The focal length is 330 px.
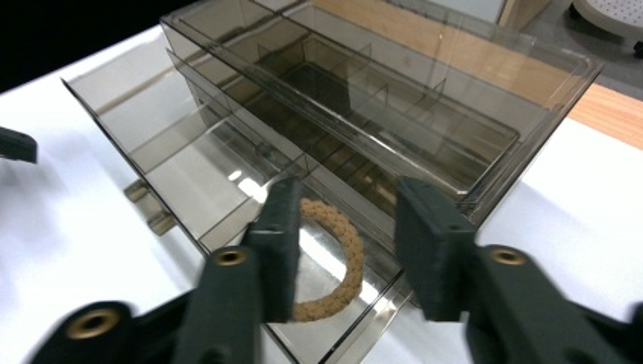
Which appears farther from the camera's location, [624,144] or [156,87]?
[624,144]

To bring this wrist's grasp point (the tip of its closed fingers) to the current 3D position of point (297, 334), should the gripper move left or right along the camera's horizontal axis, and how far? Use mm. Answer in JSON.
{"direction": "left", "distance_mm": 23}

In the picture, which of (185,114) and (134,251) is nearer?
(134,251)

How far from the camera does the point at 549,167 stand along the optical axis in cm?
25.8

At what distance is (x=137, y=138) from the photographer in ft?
0.796

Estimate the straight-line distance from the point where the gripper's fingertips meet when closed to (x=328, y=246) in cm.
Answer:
12.3

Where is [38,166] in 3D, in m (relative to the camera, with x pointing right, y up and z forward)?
(-0.252, 0.014, 0.292)

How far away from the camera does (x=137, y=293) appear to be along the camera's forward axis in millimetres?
218

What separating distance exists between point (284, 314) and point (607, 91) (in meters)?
0.415

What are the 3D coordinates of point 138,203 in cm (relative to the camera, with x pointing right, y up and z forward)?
(-8.8, -1.1, 15.9)

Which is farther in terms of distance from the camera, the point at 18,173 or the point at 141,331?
the point at 18,173

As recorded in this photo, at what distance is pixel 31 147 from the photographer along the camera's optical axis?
254mm

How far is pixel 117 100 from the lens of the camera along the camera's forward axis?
22.8 cm

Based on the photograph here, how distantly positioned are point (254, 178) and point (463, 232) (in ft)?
0.712

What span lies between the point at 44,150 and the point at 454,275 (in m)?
0.370

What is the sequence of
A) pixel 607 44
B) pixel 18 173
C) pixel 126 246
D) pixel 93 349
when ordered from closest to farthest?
pixel 93 349 → pixel 126 246 → pixel 18 173 → pixel 607 44

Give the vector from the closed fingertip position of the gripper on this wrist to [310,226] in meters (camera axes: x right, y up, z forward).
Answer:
(-0.017, -0.026, 0.126)

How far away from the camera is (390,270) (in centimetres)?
19.8

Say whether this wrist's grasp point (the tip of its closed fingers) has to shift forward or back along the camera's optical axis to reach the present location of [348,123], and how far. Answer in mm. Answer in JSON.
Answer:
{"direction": "forward", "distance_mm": 36}

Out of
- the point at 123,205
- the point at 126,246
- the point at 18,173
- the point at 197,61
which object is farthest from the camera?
the point at 18,173

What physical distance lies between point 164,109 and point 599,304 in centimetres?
32.1

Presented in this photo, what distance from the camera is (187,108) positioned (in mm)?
265

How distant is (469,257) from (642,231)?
9.43 inches

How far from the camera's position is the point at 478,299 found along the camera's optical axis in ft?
0.218

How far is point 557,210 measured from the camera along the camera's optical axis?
9.30 inches

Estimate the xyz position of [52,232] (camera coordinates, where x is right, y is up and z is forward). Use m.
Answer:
(-0.205, -0.039, 0.250)

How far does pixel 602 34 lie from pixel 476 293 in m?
1.876
